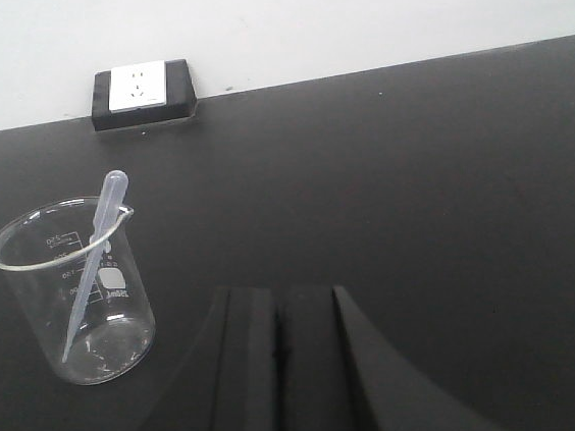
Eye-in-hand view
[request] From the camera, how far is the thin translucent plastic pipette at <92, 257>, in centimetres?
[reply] Roughly 28.4 centimetres from the viewpoint.
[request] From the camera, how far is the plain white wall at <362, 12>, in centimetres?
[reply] Roughly 78.3 centimetres from the viewpoint.
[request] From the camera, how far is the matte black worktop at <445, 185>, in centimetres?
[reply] Roughly 47.6 centimetres from the viewpoint.
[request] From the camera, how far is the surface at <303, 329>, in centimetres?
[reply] Roughly 10.0 centimetres from the viewpoint.
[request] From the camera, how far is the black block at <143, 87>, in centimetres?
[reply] Roughly 76.5 centimetres from the viewpoint.
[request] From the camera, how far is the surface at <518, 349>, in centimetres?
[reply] Roughly 30.2 centimetres from the viewpoint.
